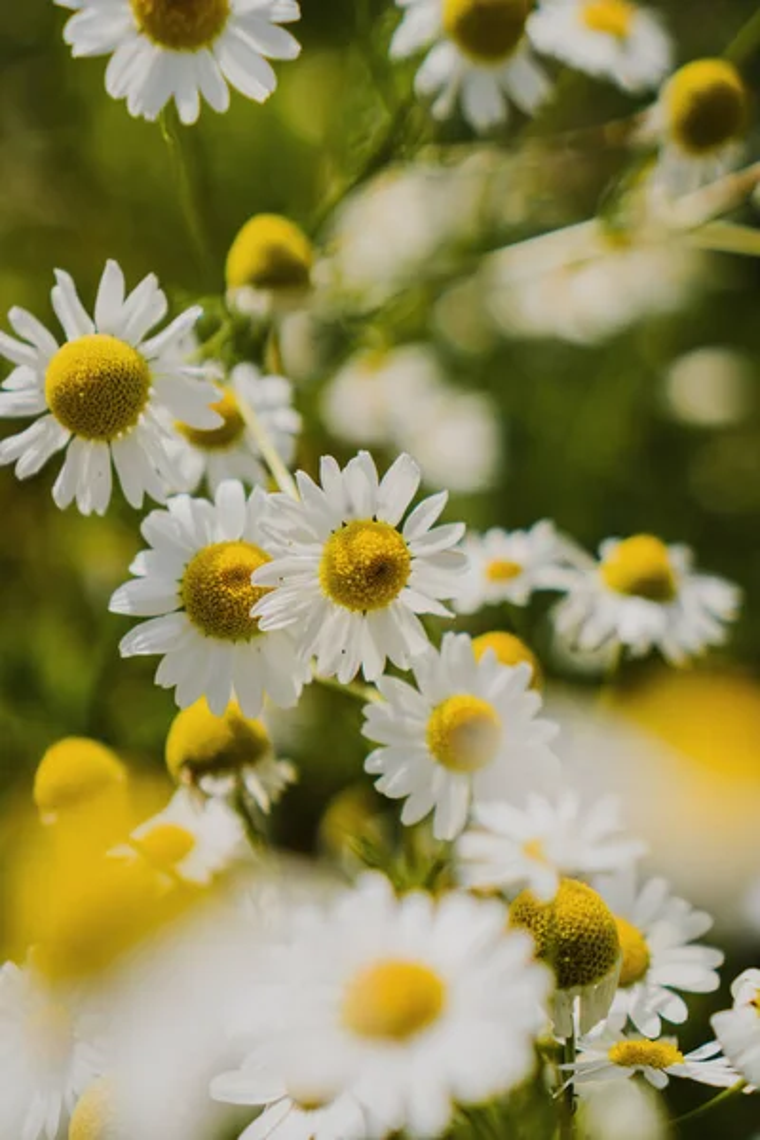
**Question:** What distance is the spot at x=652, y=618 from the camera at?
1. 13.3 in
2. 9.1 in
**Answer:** 2

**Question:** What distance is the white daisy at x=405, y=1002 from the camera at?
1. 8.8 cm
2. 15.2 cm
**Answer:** 2

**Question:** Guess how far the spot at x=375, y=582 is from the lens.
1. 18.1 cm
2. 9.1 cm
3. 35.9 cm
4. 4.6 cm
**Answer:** 1

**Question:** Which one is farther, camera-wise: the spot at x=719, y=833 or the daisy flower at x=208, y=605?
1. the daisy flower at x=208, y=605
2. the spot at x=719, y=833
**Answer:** 2

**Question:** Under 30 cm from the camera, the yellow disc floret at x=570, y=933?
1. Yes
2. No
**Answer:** 1

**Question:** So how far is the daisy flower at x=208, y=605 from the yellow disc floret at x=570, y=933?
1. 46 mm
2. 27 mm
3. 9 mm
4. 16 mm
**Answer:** 1

